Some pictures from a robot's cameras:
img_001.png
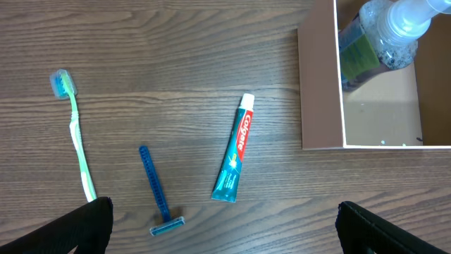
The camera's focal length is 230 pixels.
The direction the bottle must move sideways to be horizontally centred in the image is left.
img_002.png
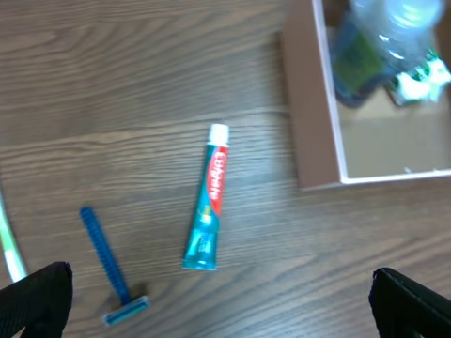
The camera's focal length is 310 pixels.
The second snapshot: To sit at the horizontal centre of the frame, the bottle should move left.
